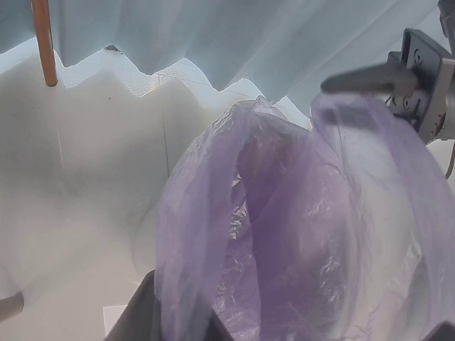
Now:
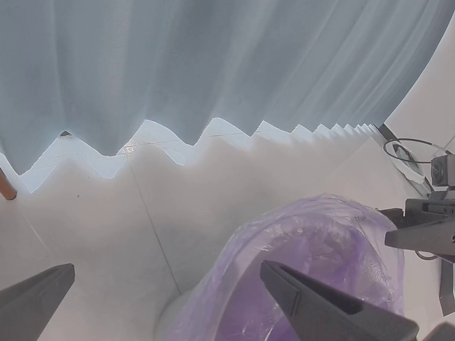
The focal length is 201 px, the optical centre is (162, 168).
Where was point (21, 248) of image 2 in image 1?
[49, 125]
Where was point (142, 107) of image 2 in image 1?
[186, 42]
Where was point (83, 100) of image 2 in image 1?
[139, 19]
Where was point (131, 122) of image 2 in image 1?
[174, 51]
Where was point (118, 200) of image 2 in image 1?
[142, 112]
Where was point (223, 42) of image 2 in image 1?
[271, 8]
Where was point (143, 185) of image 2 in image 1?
[167, 108]
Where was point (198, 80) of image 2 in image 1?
[240, 34]
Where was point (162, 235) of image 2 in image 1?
[170, 151]
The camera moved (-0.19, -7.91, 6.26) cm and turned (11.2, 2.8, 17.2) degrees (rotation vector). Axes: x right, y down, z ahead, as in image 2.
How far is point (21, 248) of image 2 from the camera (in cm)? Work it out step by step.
In image 1: (49, 125)
Lens distortion: too large to triangulate
Depth by eye ≈ 28.5 cm
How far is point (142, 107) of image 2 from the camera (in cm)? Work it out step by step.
In image 1: (186, 42)
Lens distortion: too large to triangulate
Depth by eye ≈ 41.4 cm
